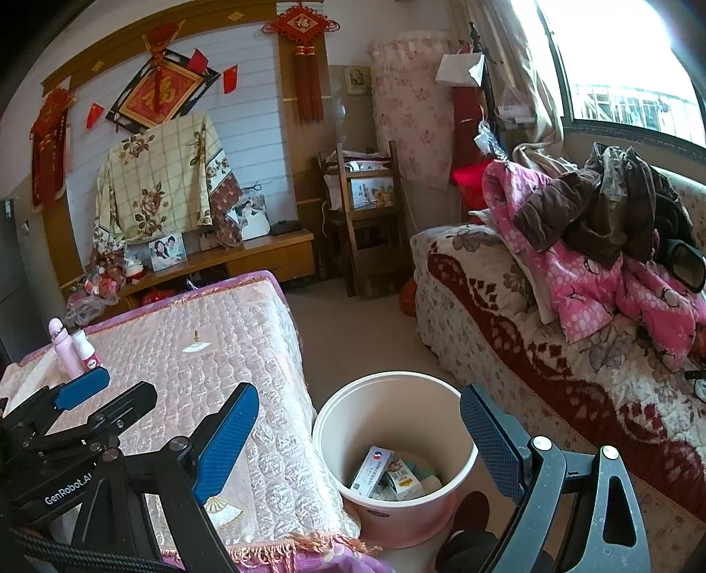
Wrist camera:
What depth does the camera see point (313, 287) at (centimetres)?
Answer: 188.0 cm
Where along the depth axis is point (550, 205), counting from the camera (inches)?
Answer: 18.8 in
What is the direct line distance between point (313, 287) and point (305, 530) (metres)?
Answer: 1.745 m
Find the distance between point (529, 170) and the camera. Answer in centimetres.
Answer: 57.0 cm
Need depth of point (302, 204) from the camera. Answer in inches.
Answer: 69.8 in
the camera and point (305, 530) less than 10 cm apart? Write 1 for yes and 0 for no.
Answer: 0
